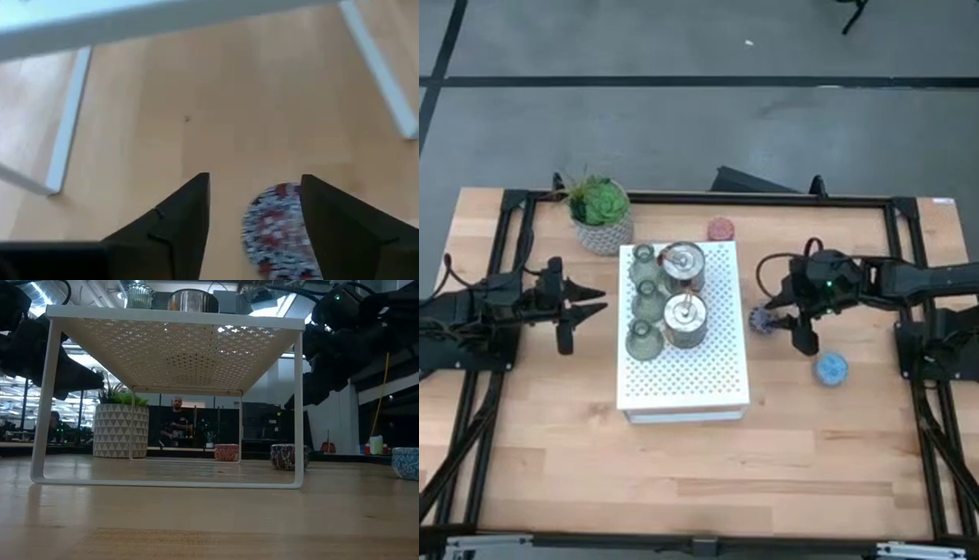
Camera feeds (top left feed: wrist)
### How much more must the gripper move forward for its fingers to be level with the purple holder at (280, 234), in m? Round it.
Roughly 0.03 m.

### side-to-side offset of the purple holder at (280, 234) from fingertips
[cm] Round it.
Estimate: 2 cm to the right.

